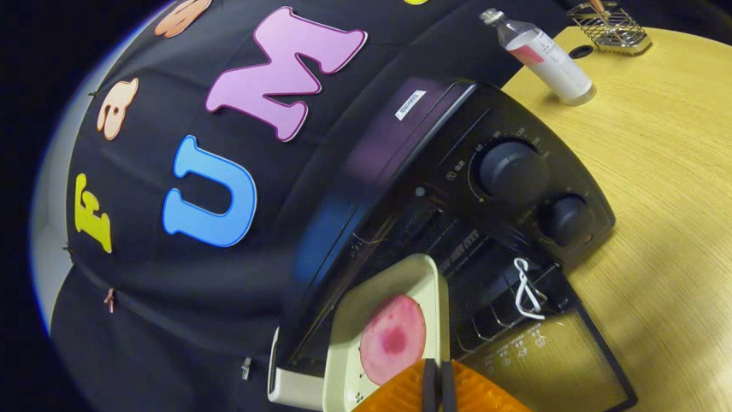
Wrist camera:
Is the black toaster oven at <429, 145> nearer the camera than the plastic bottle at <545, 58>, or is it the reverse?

The black toaster oven

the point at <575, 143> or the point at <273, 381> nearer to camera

The point at <575, 143>

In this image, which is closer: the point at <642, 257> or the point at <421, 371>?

The point at <421, 371>

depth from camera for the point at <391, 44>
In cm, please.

58.3 centimetres

